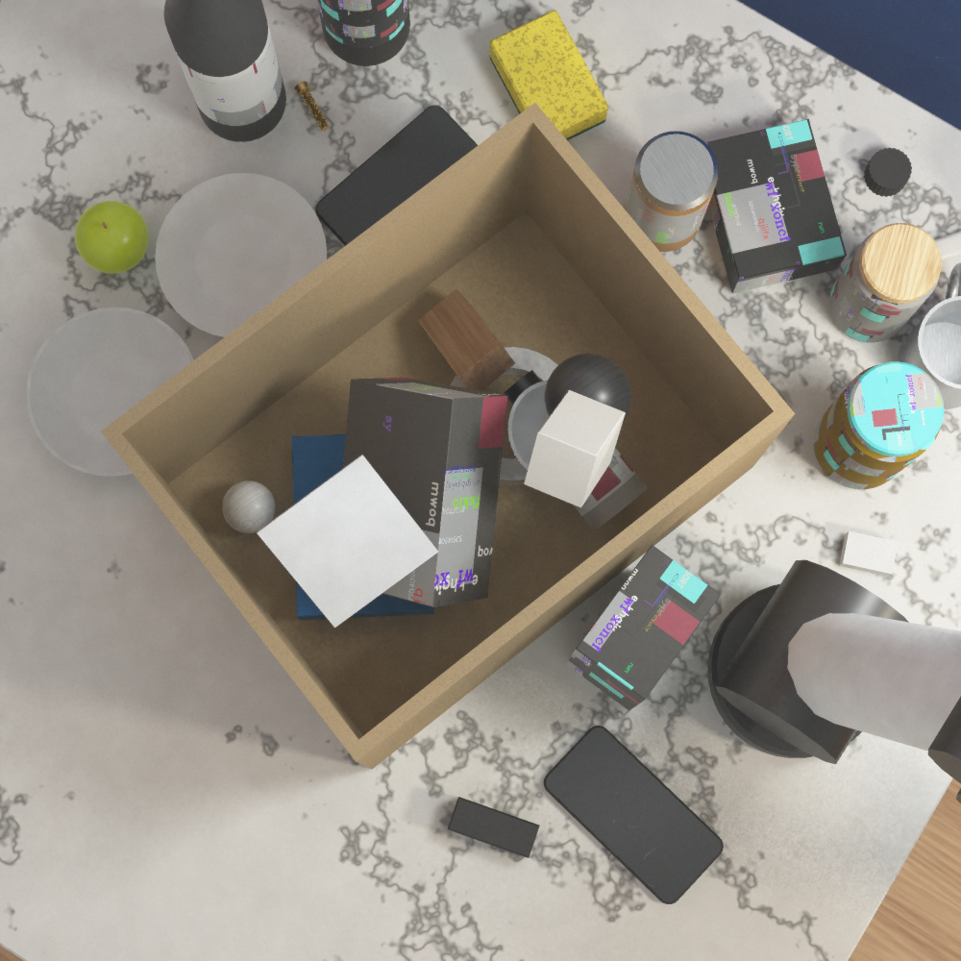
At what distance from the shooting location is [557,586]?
4.584 feet

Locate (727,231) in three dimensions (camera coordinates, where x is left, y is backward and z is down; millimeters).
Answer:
(-204, -1622, -205)

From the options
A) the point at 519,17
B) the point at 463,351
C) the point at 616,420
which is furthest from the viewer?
the point at 519,17

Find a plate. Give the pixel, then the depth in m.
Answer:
(98,381), 1.642 m

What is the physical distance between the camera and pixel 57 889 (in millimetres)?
1576

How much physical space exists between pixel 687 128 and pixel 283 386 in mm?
413

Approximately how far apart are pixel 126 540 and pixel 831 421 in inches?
22.88

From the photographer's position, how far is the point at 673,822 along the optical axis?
157.8cm

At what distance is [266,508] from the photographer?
5.218 feet

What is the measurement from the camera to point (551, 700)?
5.258 feet

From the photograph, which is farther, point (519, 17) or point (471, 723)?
point (519, 17)

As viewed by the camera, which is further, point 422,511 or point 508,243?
point 508,243

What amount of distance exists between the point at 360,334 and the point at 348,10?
0.264 meters

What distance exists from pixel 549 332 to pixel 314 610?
0.306m

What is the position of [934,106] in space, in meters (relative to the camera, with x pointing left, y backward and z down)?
(-0.484, -2.100, -0.399)

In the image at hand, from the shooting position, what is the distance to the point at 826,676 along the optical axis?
138.6 cm

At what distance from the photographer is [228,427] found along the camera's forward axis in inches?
63.18

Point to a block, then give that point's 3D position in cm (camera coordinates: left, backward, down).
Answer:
[493, 826], at (-1.0, -155.9, 27.4)

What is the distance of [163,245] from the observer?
1650 millimetres
